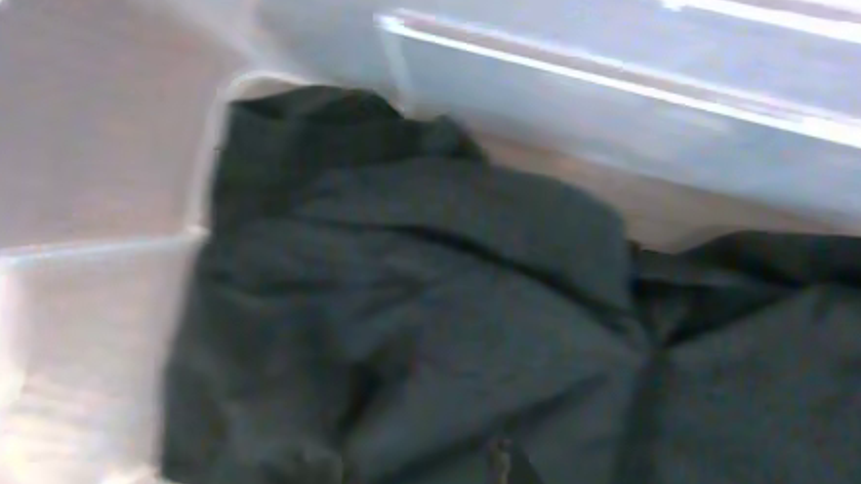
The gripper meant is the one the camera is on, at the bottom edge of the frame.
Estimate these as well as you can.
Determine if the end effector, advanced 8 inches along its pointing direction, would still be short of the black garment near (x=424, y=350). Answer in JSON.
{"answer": false}
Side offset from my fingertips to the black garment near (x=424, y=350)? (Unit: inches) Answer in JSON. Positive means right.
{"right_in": 0.3}
